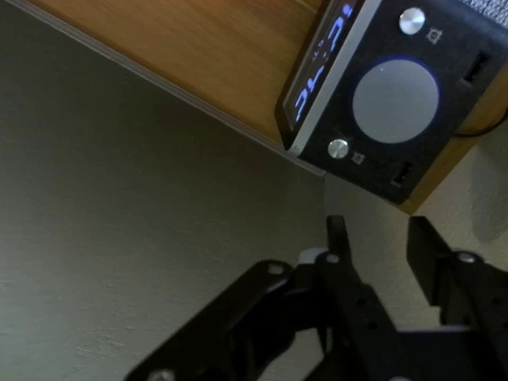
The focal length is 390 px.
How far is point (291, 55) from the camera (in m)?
0.237
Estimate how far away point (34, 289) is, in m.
0.346
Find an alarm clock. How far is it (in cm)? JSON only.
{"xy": [445, 55], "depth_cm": 17.1}
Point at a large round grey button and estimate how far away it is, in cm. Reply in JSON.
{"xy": [395, 100], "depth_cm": 17.9}
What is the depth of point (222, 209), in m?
0.562
